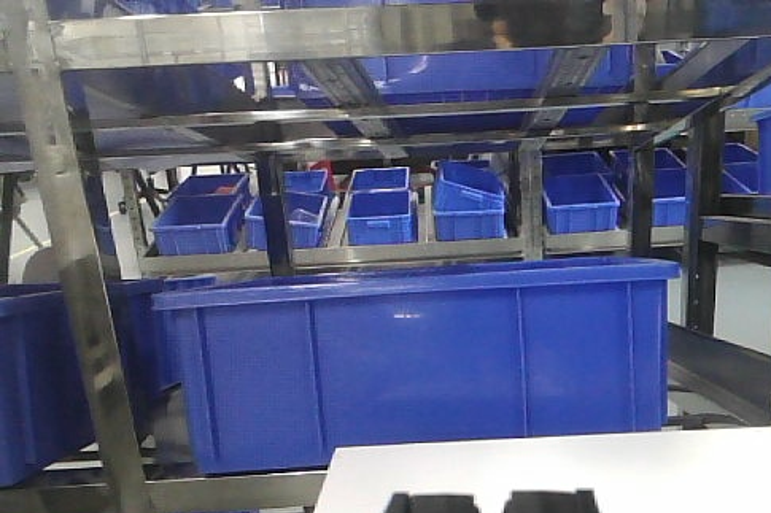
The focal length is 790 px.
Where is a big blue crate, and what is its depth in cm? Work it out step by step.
Pixel: (415, 366)
Opposite edges: (182, 382), (667, 347)
Apparent size = √((667 − 182)² + (382 − 347)²) = 486 px
True size ≈ 44.8 cm
Depth = focal length × true size / apparent size = 790 × 44.8 / 486 = 72.8 cm
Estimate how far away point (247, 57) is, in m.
0.612
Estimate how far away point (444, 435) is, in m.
0.733
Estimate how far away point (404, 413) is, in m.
0.729
